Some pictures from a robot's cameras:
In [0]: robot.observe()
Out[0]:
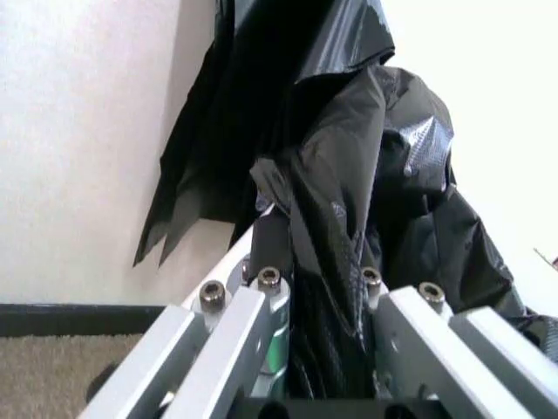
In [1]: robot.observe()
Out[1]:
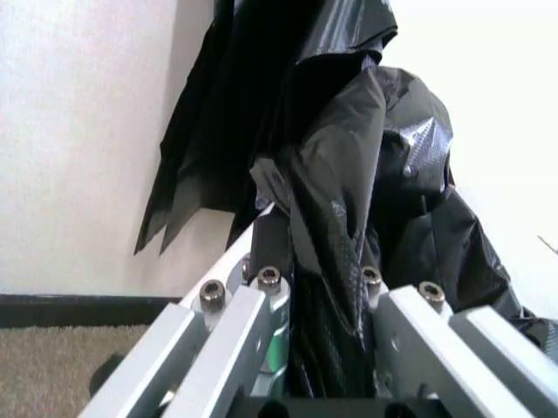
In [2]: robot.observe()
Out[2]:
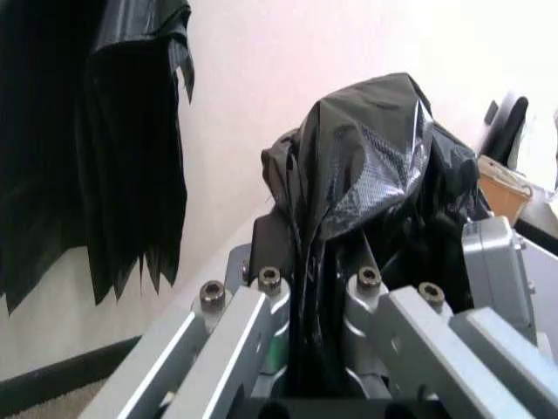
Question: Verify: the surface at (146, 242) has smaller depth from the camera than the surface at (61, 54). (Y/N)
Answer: N

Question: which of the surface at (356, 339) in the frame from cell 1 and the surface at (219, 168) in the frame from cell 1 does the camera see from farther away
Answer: the surface at (219, 168) in the frame from cell 1

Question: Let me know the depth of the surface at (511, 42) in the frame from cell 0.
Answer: approximately 479 millimeters

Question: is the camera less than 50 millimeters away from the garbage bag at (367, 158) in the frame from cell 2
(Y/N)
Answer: N

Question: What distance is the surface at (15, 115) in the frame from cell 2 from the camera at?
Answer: approximately 234 millimeters

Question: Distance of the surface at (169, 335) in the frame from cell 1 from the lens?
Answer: approximately 71 millimeters

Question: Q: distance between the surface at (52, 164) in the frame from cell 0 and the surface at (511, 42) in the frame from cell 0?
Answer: approximately 695 millimeters

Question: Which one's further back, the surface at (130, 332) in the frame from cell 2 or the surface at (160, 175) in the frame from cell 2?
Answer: the surface at (130, 332) in the frame from cell 2

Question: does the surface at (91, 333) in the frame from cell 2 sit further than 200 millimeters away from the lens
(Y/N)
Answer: Y

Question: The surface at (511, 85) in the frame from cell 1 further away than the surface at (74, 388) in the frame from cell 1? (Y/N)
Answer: Y

